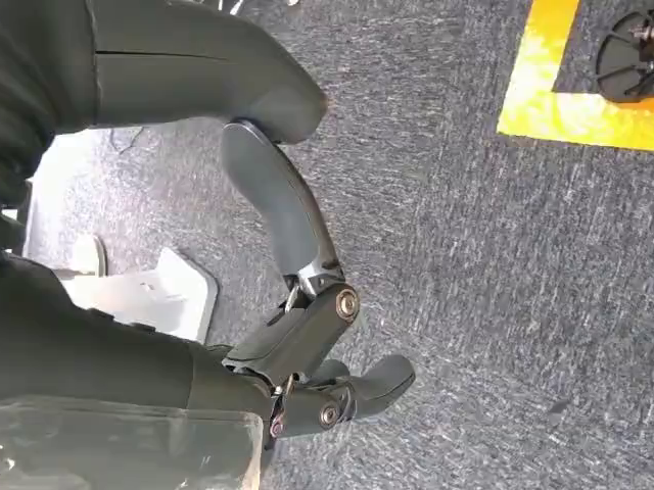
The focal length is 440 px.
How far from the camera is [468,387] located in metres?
0.597

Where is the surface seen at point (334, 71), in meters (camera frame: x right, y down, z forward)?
(0.014, -0.316, 0.807)

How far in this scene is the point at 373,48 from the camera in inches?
29.54

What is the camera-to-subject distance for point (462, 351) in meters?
0.607

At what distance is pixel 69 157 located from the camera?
172.6 cm

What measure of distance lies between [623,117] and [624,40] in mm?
85

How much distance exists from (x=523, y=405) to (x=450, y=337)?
0.125 metres

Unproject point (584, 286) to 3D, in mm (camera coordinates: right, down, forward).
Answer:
(301, 48, 512)

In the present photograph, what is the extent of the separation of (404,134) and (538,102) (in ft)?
0.656

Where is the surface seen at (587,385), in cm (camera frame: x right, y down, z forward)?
(29.9, 16.2, 50.2)

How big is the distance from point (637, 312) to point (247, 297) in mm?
688

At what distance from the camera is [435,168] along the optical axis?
2.147ft

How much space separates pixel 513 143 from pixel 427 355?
1.043ft

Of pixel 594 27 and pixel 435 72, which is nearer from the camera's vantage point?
pixel 594 27

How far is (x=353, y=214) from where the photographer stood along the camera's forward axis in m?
0.756

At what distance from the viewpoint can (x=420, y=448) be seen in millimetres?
637

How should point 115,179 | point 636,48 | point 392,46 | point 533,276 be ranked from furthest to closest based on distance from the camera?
point 115,179, point 392,46, point 533,276, point 636,48

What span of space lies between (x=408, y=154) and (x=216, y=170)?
534 mm

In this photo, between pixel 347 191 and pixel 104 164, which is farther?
pixel 104 164

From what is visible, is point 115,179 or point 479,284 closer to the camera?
point 479,284

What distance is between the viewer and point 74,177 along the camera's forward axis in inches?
66.46

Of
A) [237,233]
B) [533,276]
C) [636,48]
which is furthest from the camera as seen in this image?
[237,233]

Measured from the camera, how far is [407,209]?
0.683 metres
